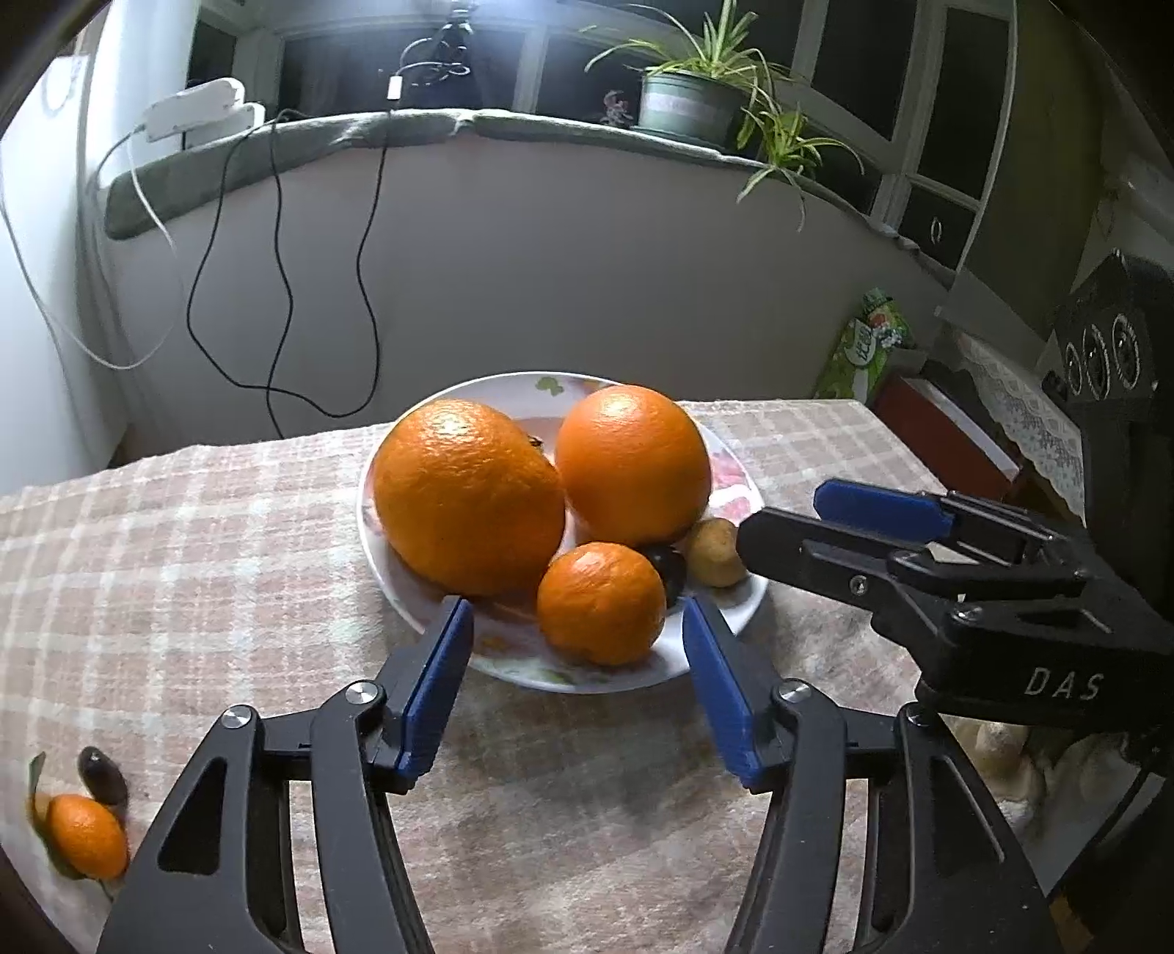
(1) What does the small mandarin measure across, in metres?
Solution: 0.039 m.
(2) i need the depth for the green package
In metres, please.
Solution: 0.695 m.
